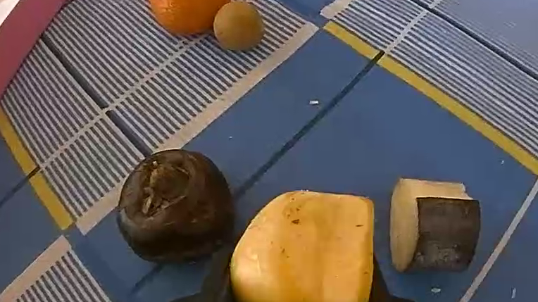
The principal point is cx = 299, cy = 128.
<question>Determine the 3D coordinates of the yellow fruit chunk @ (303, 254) in the camera frame, defined as x right, y down, z forward, and express them in centimetres.</question>
<answer>(0.3, 2.6, 10.4)</answer>
